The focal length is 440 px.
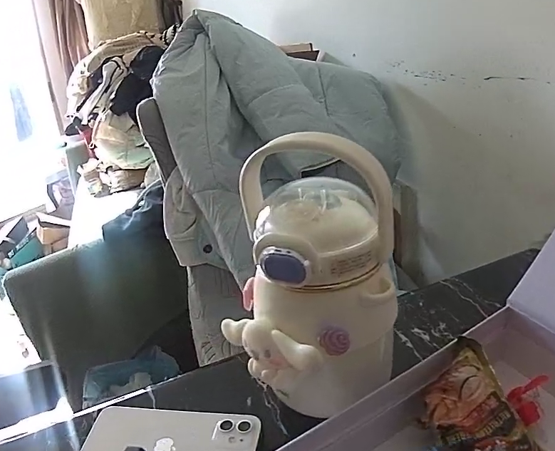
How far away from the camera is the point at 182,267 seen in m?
1.095

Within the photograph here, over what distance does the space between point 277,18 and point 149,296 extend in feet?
3.230

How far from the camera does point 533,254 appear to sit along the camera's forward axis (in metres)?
0.489

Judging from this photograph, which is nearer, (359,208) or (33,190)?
(359,208)

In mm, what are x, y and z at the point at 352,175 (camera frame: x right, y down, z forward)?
(152, -106, 894)

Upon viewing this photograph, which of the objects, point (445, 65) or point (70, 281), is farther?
point (70, 281)

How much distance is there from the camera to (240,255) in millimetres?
778

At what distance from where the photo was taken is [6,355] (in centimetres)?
170.0

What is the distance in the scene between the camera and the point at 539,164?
0.596 meters

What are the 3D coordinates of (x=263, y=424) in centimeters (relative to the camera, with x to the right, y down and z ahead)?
(-1.2, 15.2, 31.0)

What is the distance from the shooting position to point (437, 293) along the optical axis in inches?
17.29

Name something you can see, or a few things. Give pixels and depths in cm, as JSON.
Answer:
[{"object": "cream kettle-shaped bottle", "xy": [319, 284], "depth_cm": 24.8}, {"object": "white phone", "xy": [177, 437], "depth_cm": 29.8}, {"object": "brown snack bag", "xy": [476, 420], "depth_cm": 23.6}]

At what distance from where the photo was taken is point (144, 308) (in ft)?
3.587

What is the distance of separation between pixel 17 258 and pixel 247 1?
1766mm

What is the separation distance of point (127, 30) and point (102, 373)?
2.465 m

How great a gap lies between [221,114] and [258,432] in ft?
2.102

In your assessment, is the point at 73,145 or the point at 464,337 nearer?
the point at 464,337

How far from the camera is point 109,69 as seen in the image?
224.6cm
